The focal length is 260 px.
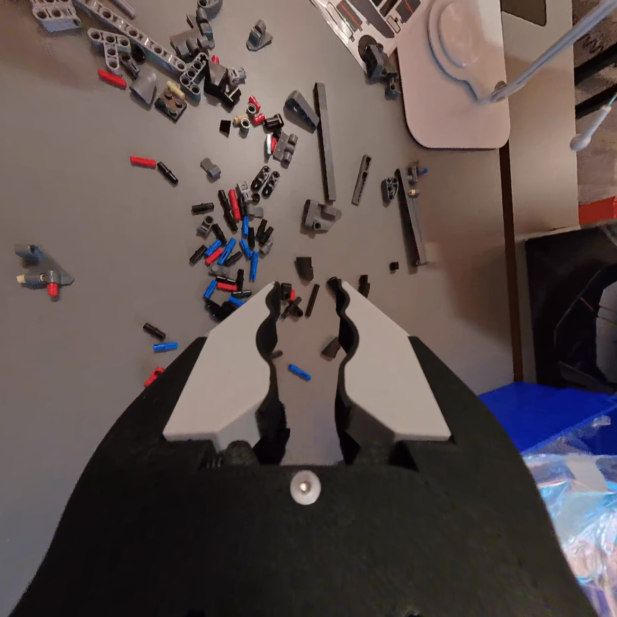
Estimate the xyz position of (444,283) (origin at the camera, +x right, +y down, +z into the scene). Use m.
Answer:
(0.160, -0.030, 0.304)

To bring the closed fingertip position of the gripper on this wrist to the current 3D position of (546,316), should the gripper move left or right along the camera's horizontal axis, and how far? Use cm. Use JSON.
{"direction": "right", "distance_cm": 32.1}

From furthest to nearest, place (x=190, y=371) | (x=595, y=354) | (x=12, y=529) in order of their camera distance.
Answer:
1. (x=595, y=354)
2. (x=12, y=529)
3. (x=190, y=371)

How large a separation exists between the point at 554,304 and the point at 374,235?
27.3 centimetres

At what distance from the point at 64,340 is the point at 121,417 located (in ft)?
0.534

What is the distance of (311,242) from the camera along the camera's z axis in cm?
24.2

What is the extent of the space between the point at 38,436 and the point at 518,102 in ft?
1.976

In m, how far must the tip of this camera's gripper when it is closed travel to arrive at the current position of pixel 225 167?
0.135

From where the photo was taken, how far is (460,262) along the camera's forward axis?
312mm

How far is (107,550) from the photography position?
0.042 metres

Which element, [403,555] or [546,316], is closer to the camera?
[403,555]

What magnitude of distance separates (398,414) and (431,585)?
0.032 m

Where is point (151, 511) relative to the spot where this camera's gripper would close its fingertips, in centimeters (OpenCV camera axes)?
(-2.8, 5.1, -10.7)

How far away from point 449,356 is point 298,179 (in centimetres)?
26.0

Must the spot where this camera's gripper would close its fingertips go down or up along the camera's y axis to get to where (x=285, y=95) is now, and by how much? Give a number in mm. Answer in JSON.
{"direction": "up", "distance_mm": 172}

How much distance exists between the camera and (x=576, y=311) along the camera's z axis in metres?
0.319

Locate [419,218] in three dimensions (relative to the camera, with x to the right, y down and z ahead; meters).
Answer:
(0.124, -0.100, 0.288)

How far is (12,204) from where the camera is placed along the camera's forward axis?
165 mm

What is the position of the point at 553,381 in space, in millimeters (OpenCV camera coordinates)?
(338, 100, 356)

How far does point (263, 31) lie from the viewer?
0.213m

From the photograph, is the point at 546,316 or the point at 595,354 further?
the point at 546,316

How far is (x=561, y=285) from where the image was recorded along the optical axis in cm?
32.8

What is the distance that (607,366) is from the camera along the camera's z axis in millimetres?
302

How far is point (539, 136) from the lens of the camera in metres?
0.358

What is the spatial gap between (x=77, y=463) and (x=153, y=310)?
117 mm

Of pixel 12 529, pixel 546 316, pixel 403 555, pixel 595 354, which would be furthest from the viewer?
pixel 546 316

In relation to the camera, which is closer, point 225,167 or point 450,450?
point 450,450
